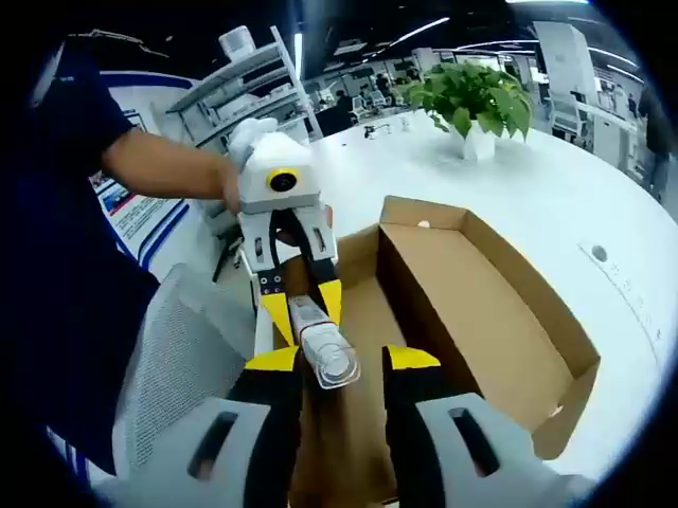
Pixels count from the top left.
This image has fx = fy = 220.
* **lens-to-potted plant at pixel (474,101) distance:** 38.1 cm
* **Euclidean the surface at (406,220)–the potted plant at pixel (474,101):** 41.1 cm
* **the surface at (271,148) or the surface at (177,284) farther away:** The surface at (177,284)
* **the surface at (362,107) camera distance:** 494.8 cm
